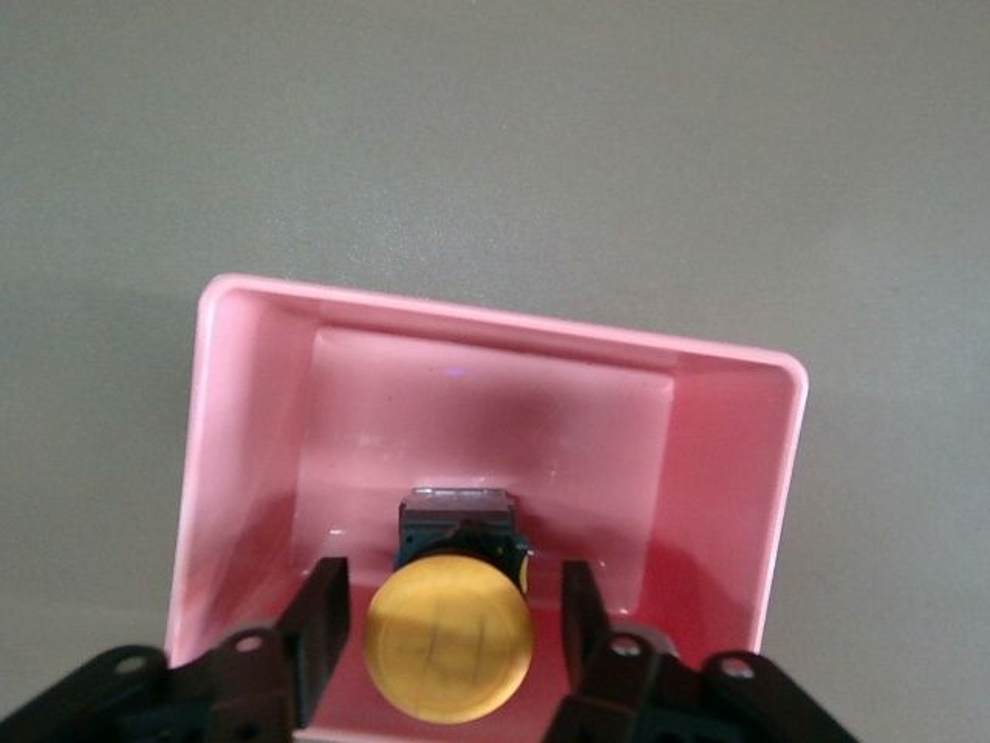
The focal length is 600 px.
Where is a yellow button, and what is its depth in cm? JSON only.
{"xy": [449, 627], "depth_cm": 13.3}
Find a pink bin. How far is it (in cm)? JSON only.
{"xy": [641, 448], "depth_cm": 21.4}
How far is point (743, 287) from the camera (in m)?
0.212
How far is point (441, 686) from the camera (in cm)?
13.3
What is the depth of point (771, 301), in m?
0.213
